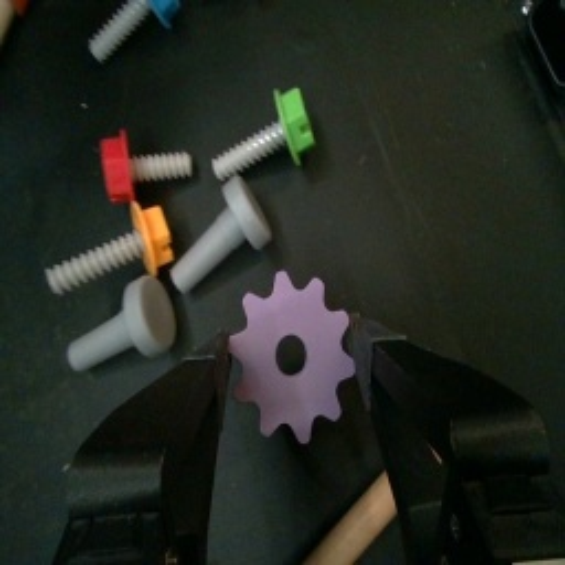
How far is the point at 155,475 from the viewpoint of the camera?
70 millimetres

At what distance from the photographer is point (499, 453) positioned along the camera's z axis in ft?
0.236

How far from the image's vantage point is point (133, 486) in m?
0.070

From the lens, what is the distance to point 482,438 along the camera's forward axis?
0.237ft

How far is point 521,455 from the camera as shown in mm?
72

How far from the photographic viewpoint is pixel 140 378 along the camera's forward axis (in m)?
0.158
